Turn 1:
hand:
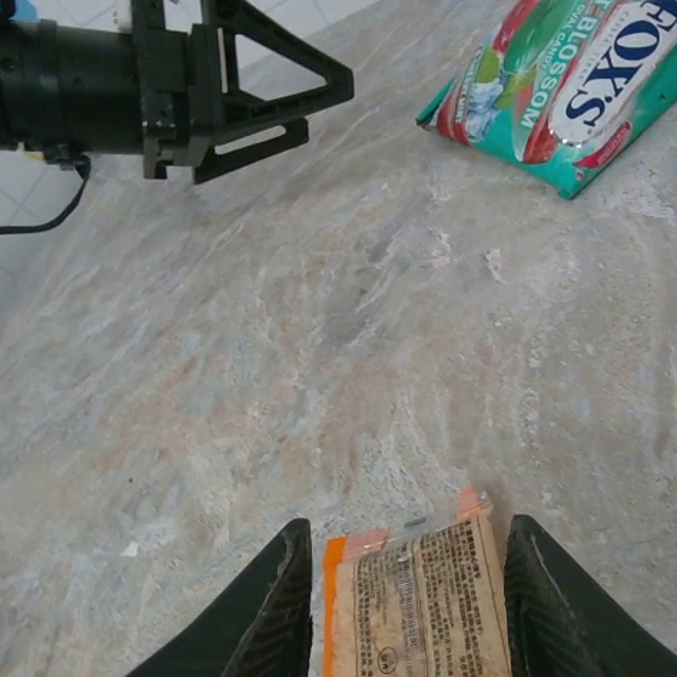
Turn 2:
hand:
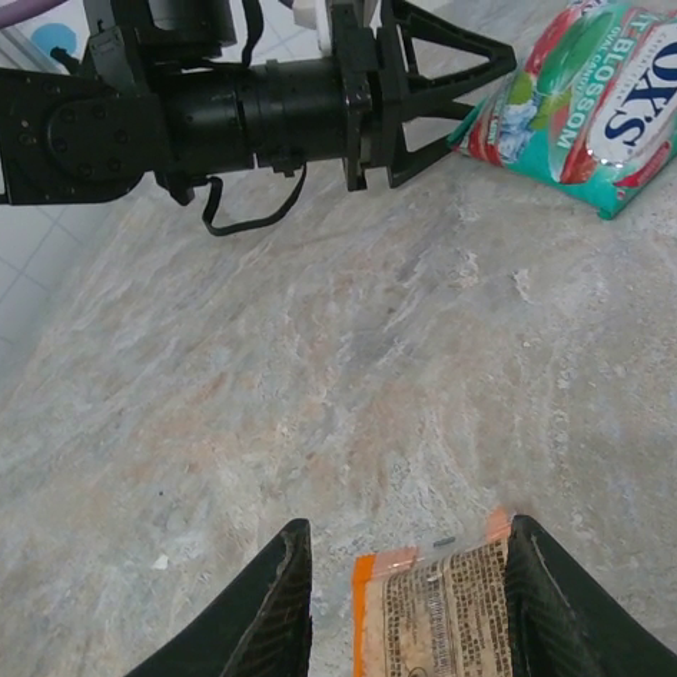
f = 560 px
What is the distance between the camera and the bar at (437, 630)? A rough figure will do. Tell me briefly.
Maybe 195 mm.
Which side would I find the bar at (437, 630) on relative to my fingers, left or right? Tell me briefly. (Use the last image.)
Right, I think.
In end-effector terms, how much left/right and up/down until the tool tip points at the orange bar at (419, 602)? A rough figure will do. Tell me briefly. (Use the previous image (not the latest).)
Roughly 4 mm right and 92 mm down.
